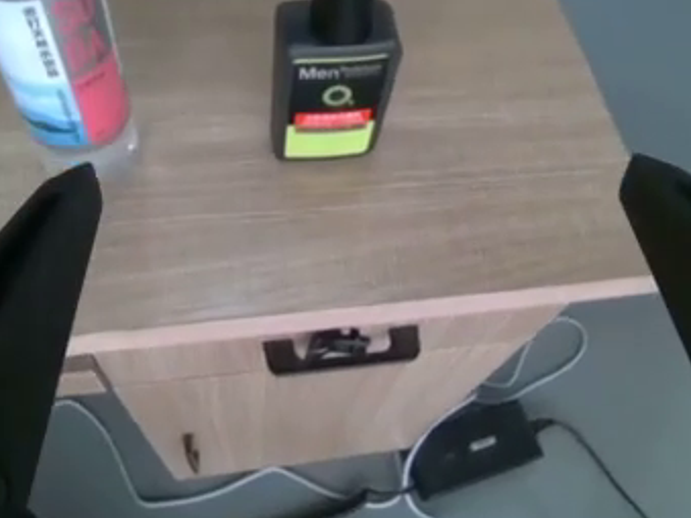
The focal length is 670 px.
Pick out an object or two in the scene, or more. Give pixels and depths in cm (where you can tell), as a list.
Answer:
- water bottle [33,5]
- pump bottle [333,66]: 33.3 cm

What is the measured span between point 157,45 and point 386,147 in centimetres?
16.8

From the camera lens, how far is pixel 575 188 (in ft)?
1.41

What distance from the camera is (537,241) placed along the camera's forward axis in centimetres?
40.7

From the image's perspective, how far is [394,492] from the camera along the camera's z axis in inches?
40.42

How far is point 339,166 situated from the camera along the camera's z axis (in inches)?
16.15

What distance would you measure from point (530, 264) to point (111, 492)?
782mm

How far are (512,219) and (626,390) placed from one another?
0.88 meters

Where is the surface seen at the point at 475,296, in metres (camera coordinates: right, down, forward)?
(0.073, 0.021, 0.385)

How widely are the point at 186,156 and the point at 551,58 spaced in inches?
10.59

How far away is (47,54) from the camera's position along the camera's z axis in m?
0.28

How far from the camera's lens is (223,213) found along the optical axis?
38.4 centimetres

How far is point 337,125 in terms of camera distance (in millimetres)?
379

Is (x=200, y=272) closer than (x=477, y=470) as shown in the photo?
Yes

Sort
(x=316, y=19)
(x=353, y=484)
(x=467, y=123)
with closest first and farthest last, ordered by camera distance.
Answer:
(x=316, y=19) < (x=467, y=123) < (x=353, y=484)

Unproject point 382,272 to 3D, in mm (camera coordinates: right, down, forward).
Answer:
(20, 7, 381)

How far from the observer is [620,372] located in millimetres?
1185
